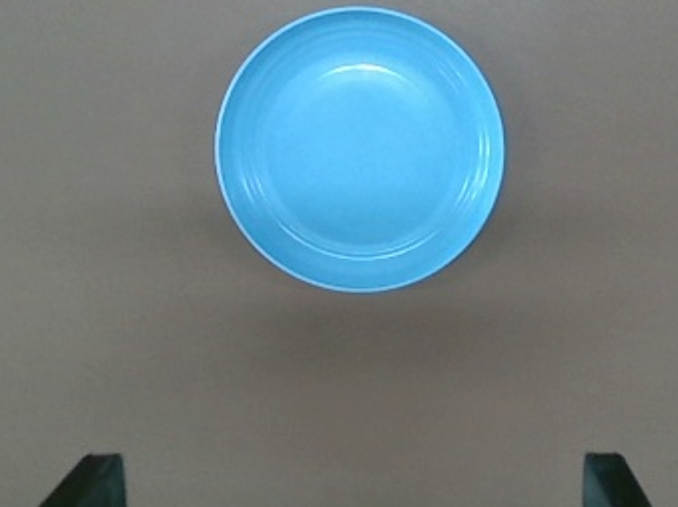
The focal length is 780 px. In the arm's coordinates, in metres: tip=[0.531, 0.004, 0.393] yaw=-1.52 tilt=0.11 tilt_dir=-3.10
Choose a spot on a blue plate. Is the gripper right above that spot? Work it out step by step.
Blue plate: pixel (358, 177)
Going straight down, the gripper lands at: (391, 154)
Gap right in the image ≈ -0.024 m
Gap up in the image ≈ -0.016 m
Image right, in the arm's axes = (cos(yaw), sin(yaw)) = (cos(-1.52), sin(-1.52)) = (0.051, -0.999)
Image up, in the arm's axes = (-sin(yaw), cos(yaw)) = (0.999, 0.051)
Move = gap right × image right + gap up × image up = -0.024 × (0.051, -0.999) + (-0.016) × (0.999, 0.051) = (-0.017, 0.023) m
Target = tip + move = (0.531, 0.004) + (-0.017, 0.023) = (0.514, 0.027) m
Distance to move = √((-0.017)² + 0.023²) = 0.029 m
Lined up (within 0.02 m)? 0.029 ≥ 0.02, so no
